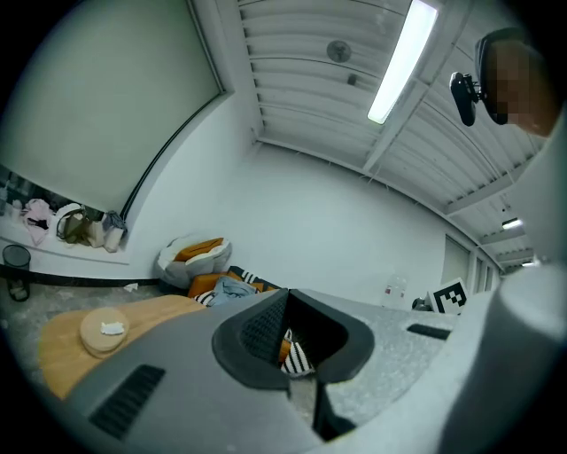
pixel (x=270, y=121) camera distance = 1.91 m
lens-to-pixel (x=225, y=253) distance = 1.37 m
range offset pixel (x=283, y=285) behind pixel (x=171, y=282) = 0.63 m
